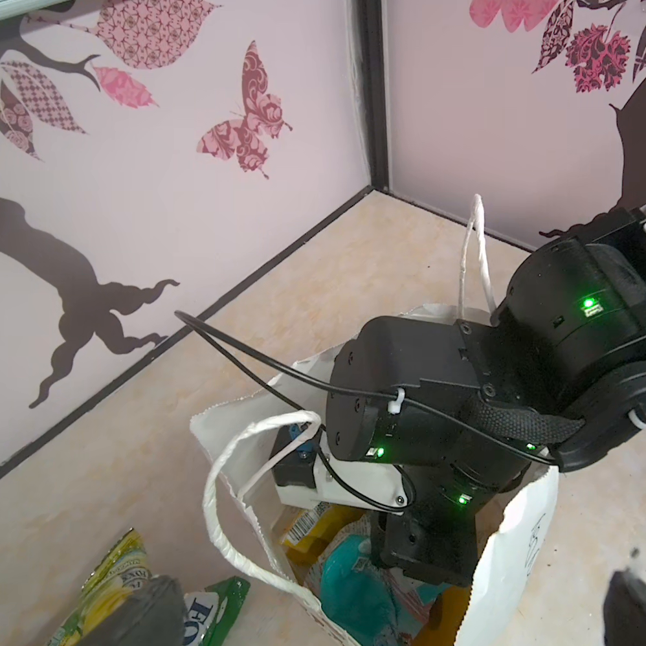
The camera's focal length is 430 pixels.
In image coordinates, the gripper lies on the following side of the green packet at (214,605): right.
In the photo, the green packet at (214,605) appears, relative to the white paper bag at (512,548), more to the left.
The vertical direction in the image that takes the gripper away from the green packet at (214,605) is up.
In terms of distance from the viewer, the white paper bag at (512,548) is, compared with the green packet at (214,605), closer.
